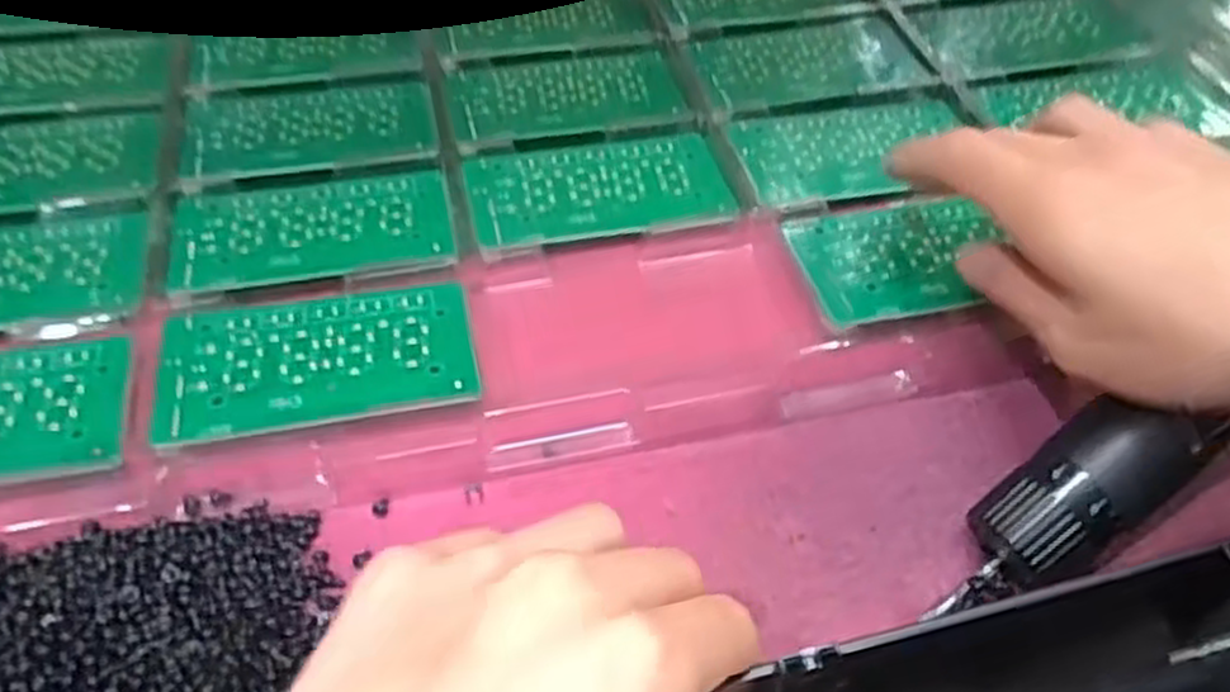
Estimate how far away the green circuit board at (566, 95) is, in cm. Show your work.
Edge pixels: (450, 110), (676, 85)
Actual size ≈ 10.5 cm
Size in pixels = √((676 − 450)² + (110 − 85)²) = 227 px
Focal length ≈ 970 px
Depth = focal length × actual size ÷ size in pixels = 970 × 10.5 ÷ 227 = 44.9 cm
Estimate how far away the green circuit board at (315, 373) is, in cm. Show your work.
Edge pixels: (154, 389), (475, 351)
Actual size ≈ 11.2 cm
Size in pixels = √((475 − 154)² + (389 − 351)²) = 323 px
Depth = focal length × actual size ÷ size in pixels = 970 × 11.2 ÷ 323 = 33.6 cm
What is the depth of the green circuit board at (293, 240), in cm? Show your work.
Edge pixels: (171, 247), (449, 216)
Actual size ≈ 11.0 cm
Size in pixels = √((449 − 171)² + (247 − 216)²) = 280 px
Depth = focal length × actual size ÷ size in pixels = 970 × 11.0 ÷ 280 = 38.1 cm
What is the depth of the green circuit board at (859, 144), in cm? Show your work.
Edge pixels: (735, 149), (961, 121)
Actual size ≈ 9.8 cm
Size in pixels = √((961 − 735)² + (149 − 121)²) = 228 px
Depth = focal length × actual size ÷ size in pixels = 970 × 9.8 ÷ 228 = 41.7 cm
